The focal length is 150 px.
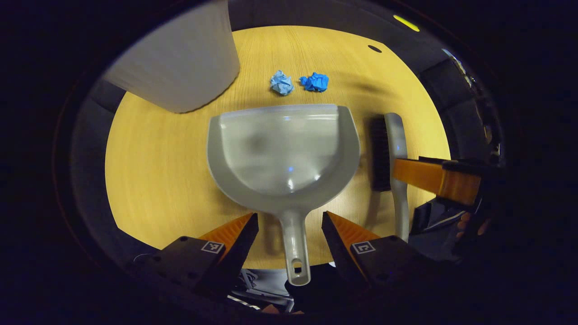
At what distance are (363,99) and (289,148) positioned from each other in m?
0.20

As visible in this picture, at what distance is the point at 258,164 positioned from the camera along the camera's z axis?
0.21 m

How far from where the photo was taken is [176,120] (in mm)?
220

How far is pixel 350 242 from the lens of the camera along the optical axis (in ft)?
0.27

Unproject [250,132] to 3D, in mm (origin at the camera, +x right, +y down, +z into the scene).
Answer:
(-59, -55, 208)

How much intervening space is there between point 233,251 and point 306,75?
1.061 feet

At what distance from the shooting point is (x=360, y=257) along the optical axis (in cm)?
5.9

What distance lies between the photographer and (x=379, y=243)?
6.8 centimetres

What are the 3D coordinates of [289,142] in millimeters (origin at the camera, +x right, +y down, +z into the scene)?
(1, -36, 209)

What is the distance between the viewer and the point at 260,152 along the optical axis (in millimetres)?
208

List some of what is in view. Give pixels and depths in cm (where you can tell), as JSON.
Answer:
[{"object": "tabletop", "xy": [158, 172]}, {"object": "bin", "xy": [180, 67]}, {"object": "dustpan", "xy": [282, 151], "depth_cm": 20.9}]

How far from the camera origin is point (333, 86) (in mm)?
235

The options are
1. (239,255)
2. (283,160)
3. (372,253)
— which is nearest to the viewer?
(372,253)

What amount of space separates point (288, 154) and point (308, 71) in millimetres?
208

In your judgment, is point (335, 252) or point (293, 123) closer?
point (335, 252)

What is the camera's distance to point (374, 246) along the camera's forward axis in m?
0.07

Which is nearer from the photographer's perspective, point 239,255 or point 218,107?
point 239,255
